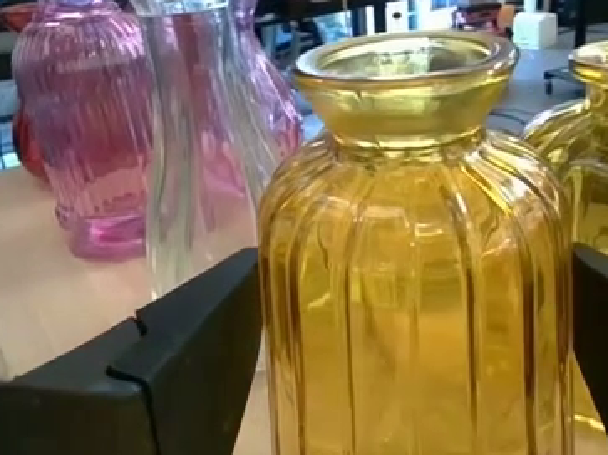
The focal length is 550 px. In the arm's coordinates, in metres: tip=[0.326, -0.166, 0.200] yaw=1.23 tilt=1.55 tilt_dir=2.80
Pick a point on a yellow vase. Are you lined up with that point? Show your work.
Yellow vase: pixel (412, 276)
Going straight down, the gripper lands at: (414, 268)
Gap right in the picture: about -0.002 m
Gap up in the picture: about -0.027 m
Picture right, in the arm's axes = (cos(yaw), sin(yaw)) = (cos(1.23), sin(1.23)) = (0.334, 0.942)
Picture up, in the arm's axes = (-sin(yaw), cos(yaw)) = (-0.942, 0.334)
Move = gap right * picture right + gap up * picture up = -0.002 * (0.334, 0.942) + (-0.027) * (-0.942, 0.334) = (0.025, -0.011) m
Target = tip + move = (0.326, -0.166) + (0.025, -0.011) = (0.351, -0.177) m
Distance to move = sqrt(0.025^2 + (-0.011)^2) = 0.027 m
Lined up (within 0.02 m)? 0.027 >= 0.02, so no
